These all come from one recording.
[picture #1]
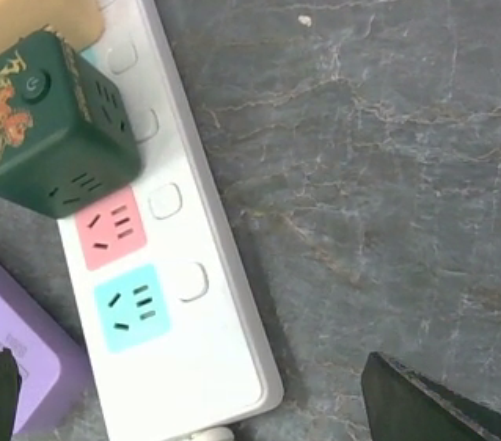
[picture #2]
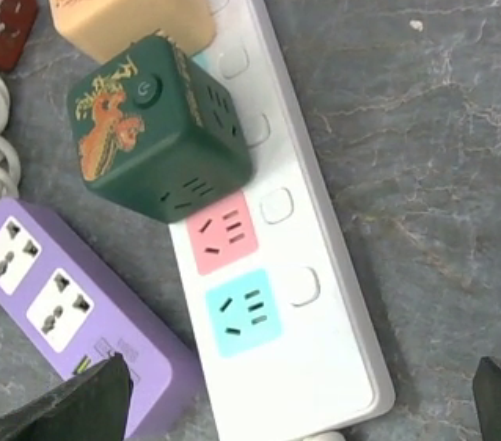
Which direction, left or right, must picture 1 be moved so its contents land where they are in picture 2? right
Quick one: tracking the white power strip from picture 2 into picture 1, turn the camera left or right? left
